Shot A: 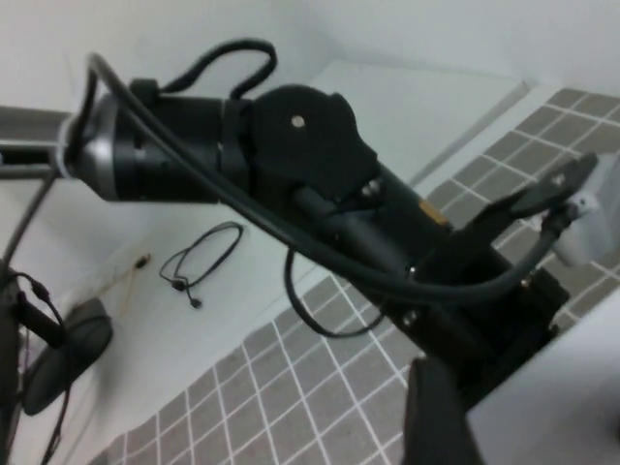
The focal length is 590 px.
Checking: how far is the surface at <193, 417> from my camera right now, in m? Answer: 0.592 m.
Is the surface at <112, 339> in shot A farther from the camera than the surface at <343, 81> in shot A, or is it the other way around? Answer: The surface at <343, 81> in shot A.
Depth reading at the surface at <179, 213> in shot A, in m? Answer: 1.085 m.
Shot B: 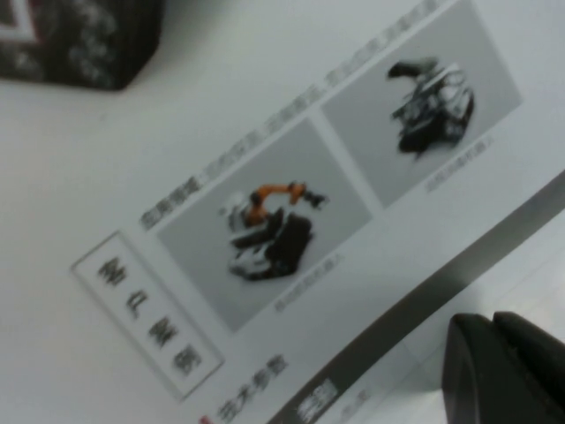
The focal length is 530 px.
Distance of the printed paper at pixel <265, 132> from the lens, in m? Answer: 0.106 m.
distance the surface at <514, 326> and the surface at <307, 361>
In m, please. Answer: 0.042 m.
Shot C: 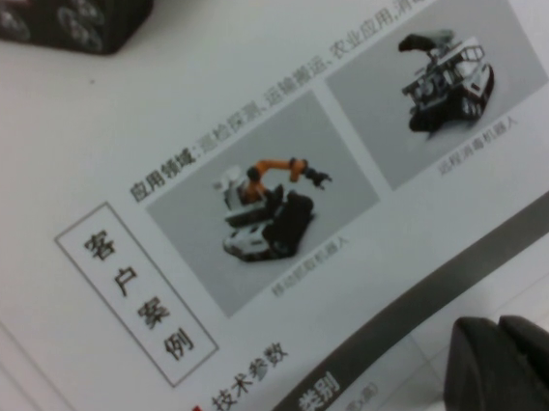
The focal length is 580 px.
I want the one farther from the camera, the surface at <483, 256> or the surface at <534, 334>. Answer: The surface at <483, 256>.
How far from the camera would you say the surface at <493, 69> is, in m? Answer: 0.131 m.
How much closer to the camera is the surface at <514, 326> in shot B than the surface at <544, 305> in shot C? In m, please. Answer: 0.032 m.
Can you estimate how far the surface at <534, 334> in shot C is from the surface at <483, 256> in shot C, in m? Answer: 0.030 m.
